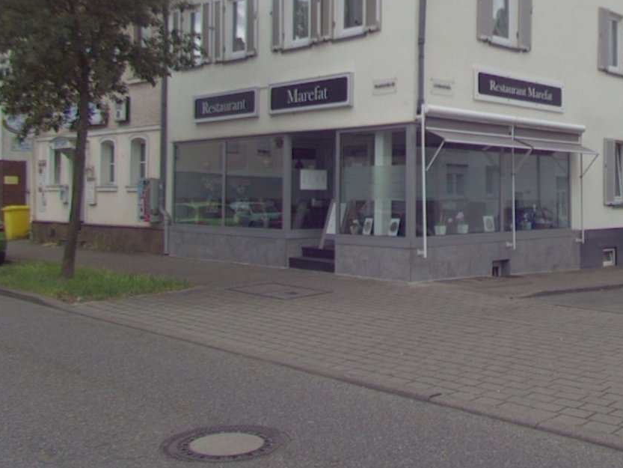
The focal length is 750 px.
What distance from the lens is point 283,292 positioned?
12000mm

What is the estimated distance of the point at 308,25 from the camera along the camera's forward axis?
14214 millimetres

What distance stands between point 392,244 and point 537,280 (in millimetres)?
3014

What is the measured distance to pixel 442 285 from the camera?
12.1 m

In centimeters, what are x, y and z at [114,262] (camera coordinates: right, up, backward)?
(-432, -59, -1805)

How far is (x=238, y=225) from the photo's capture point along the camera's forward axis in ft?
63.5

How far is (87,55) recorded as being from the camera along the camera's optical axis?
14342mm

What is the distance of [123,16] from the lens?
13.5 metres

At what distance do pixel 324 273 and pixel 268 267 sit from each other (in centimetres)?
169

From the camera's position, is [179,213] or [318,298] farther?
[179,213]

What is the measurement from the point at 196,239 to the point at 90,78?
13.9ft

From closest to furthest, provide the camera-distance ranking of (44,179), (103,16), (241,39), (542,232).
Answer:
(103,16)
(542,232)
(241,39)
(44,179)

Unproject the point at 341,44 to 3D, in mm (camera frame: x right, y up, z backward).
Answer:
(547, 3363, -13609)

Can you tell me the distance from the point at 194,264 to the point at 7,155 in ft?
43.7

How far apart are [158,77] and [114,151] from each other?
488 cm

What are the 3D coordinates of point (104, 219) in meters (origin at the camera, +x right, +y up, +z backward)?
(-5.35, 0.41, -21.20)

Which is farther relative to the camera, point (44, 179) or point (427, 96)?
point (44, 179)

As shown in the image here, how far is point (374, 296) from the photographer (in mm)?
11223

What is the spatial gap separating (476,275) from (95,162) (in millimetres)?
12315

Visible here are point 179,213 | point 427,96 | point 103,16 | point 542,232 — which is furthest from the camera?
point 179,213

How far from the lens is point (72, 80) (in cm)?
1501

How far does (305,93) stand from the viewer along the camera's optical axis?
562 inches

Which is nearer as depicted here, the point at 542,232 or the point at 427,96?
the point at 427,96
